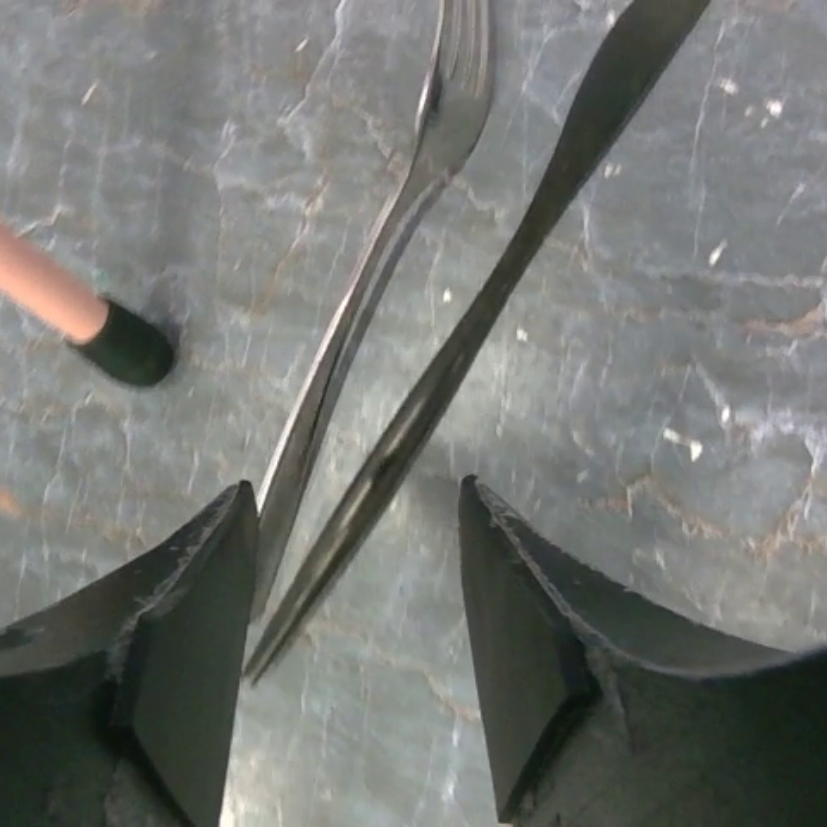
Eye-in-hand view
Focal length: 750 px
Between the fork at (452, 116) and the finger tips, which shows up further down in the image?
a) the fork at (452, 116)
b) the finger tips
b
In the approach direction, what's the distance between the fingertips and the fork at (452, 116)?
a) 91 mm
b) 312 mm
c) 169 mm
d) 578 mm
a
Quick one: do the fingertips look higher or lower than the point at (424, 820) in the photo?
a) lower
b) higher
b
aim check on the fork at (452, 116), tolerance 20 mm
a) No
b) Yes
a
